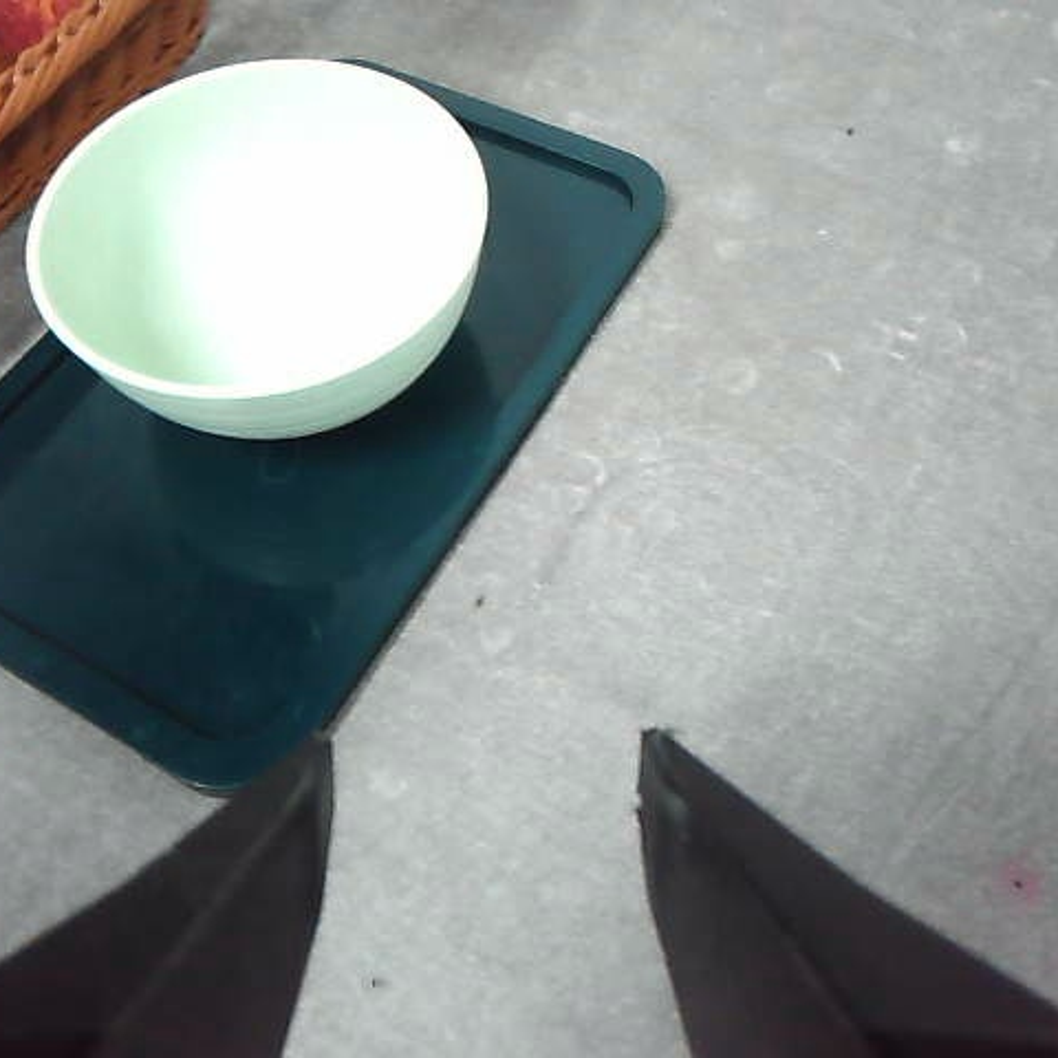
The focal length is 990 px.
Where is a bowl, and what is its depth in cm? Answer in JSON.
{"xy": [254, 247], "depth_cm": 34.1}
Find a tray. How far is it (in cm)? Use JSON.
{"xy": [201, 589], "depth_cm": 30.1}
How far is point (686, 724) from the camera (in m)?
0.278
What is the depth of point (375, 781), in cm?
27.4
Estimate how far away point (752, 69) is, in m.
0.404
